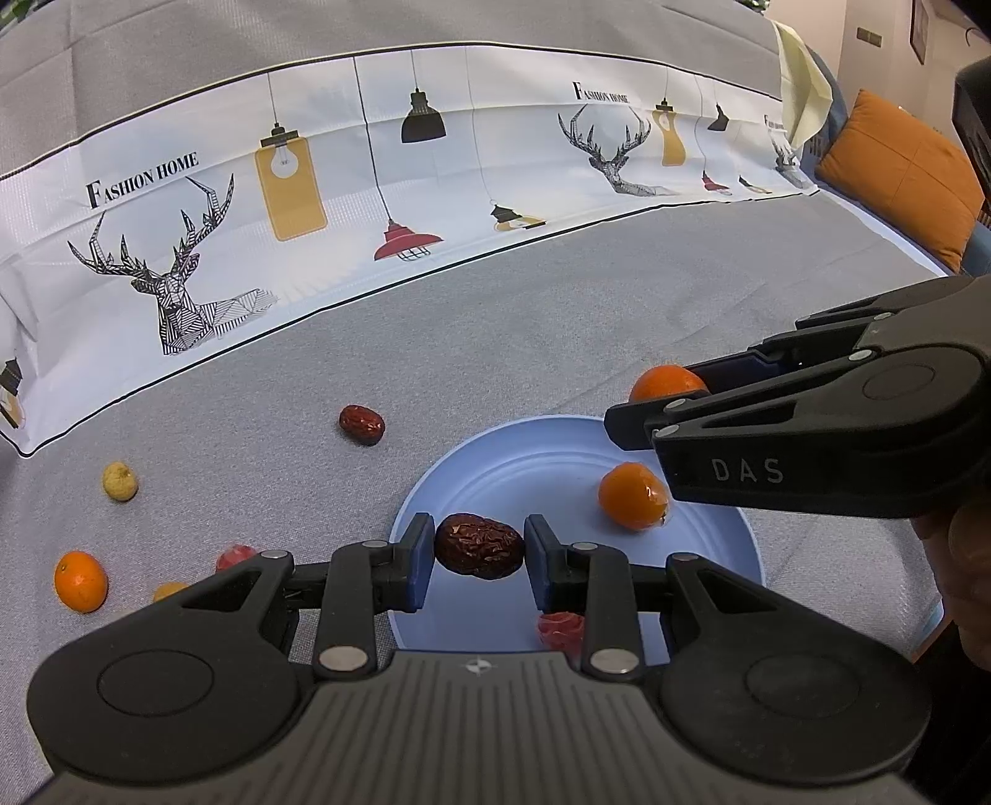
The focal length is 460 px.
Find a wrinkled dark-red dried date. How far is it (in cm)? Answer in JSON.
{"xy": [478, 545], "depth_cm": 14.2}
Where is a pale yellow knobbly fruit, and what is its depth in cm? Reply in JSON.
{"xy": [119, 482], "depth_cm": 24.1}
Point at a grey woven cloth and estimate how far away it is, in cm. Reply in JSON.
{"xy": [557, 322], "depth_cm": 39.5}
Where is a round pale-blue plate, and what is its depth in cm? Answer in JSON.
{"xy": [495, 458], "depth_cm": 27.7}
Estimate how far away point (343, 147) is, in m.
0.44
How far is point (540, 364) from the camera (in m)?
0.36
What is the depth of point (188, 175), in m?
0.36
